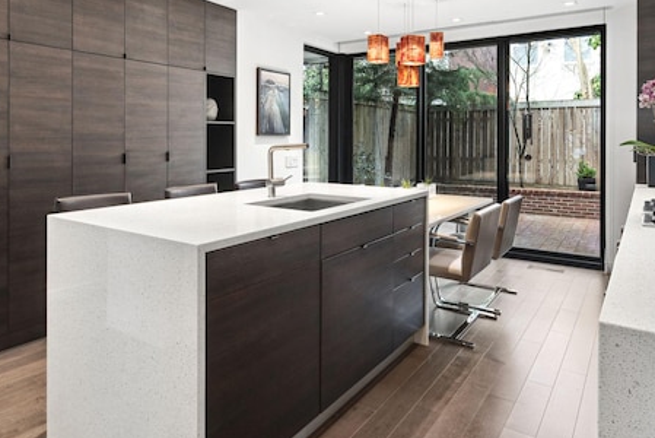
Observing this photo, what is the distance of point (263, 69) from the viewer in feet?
17.5

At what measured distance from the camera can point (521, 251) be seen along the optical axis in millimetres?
5803

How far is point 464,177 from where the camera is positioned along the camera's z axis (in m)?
6.14

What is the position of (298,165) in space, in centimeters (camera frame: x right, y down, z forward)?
(-34, -62, 600)

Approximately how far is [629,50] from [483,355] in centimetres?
350

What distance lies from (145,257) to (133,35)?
2828mm

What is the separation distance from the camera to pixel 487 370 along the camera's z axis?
3025 millimetres

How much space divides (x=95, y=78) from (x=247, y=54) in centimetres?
180

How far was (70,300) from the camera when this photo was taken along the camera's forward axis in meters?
2.02

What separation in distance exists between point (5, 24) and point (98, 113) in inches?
32.0

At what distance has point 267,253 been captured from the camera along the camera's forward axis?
1.91 meters

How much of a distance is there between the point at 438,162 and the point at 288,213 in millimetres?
4400

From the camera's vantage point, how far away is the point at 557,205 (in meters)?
5.69

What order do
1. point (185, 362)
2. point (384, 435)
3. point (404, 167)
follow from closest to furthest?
1. point (185, 362)
2. point (384, 435)
3. point (404, 167)

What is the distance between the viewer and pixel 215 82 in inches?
198

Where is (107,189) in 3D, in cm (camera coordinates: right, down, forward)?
(-165, -23, 386)

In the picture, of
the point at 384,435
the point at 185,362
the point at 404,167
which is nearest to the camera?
the point at 185,362

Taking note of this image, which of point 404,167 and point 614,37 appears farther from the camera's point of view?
point 404,167

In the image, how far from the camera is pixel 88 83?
11.9 ft

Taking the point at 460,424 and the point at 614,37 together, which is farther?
the point at 614,37

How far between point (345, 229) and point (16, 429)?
172 cm

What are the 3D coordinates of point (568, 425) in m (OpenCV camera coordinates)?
(1.09, 0.94, 2.46)

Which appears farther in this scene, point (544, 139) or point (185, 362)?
point (544, 139)
